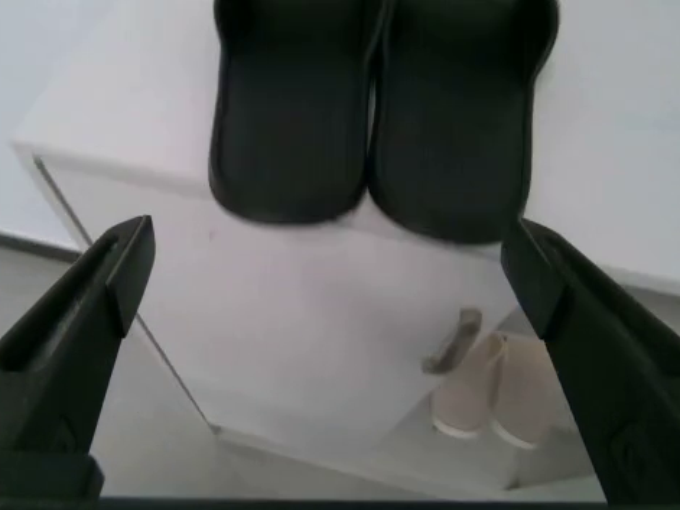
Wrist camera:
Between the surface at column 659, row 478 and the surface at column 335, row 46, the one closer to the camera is the surface at column 659, row 478.
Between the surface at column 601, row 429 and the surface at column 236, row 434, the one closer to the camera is the surface at column 601, row 429.
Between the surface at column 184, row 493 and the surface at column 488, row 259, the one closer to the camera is the surface at column 488, row 259.
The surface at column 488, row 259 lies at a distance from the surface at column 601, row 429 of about 15.0 centimeters.
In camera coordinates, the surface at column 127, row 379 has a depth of 81.0 centimeters.
